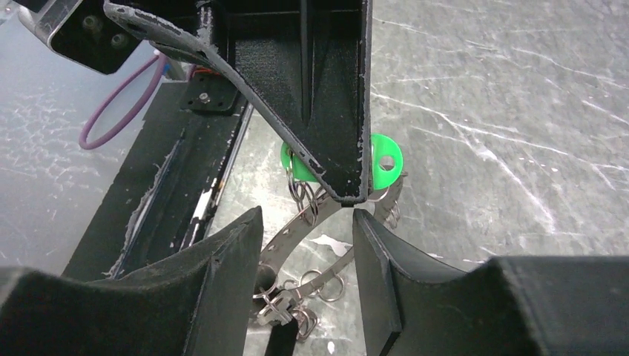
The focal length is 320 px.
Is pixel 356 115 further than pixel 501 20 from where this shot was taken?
No

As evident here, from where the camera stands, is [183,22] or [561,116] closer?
[183,22]

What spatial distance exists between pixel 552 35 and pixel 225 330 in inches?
19.59

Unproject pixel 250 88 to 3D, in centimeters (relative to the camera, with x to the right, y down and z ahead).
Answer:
(-2.7, -3.3, 12.2)

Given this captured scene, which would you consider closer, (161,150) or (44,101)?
(161,150)

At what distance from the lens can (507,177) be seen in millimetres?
308

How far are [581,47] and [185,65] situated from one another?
0.506 m

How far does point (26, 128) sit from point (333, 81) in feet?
1.601

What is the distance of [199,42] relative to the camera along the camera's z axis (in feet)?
0.386

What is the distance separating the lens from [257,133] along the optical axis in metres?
0.371

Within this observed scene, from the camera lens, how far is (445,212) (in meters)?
0.297

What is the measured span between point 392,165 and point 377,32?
0.370 metres

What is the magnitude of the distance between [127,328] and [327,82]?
0.328ft

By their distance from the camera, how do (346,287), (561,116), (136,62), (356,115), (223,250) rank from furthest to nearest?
(136,62), (561,116), (346,287), (356,115), (223,250)

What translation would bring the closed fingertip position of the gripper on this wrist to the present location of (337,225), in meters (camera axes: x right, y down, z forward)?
(0.021, 0.027, 0.153)

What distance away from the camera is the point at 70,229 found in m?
0.328

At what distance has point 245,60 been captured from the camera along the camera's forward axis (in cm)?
12.7

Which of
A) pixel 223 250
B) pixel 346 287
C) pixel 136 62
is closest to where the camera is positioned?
pixel 223 250

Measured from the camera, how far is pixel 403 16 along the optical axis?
17.84 inches

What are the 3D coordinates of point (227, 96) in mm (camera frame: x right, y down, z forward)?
(-114, -99, 394)

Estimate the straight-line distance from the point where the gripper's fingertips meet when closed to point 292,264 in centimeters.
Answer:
15.2

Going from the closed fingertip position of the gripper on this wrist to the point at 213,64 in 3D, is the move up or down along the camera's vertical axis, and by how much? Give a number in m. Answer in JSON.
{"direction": "up", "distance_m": 0.063}

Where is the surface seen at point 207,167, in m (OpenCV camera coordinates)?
(-0.124, -0.010, 0.354)

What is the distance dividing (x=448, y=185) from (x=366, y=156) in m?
0.218

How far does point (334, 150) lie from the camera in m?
0.123

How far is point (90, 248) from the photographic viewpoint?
0.313m

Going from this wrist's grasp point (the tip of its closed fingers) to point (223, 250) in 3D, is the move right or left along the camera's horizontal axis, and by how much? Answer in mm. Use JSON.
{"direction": "left", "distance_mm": 22}
